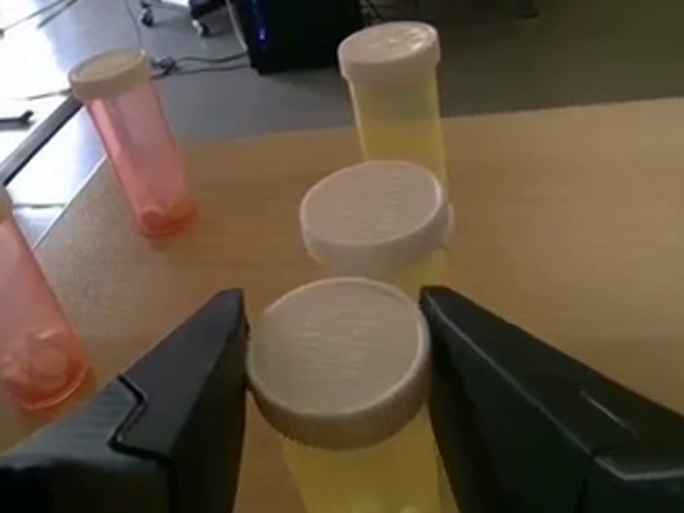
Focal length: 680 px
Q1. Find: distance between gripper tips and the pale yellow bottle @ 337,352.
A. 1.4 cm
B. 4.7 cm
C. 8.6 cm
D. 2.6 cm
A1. A.

